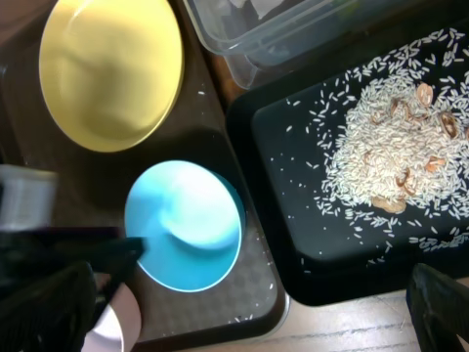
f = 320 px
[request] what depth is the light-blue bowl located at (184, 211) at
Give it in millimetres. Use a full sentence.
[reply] The estimated depth of the light-blue bowl located at (184, 211) from the camera is 333 millimetres.
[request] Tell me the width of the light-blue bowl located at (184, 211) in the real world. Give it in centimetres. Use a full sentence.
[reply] The width of the light-blue bowl located at (184, 211) is 11.5 centimetres.
